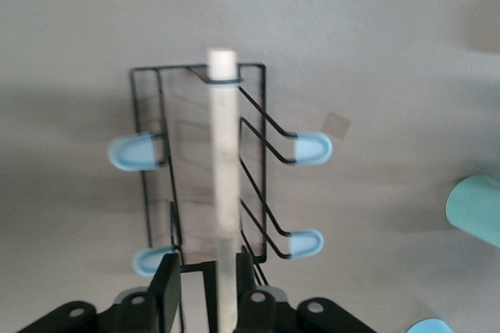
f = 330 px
With respect to the fingers, the green cup at (477,208) is located on the right.
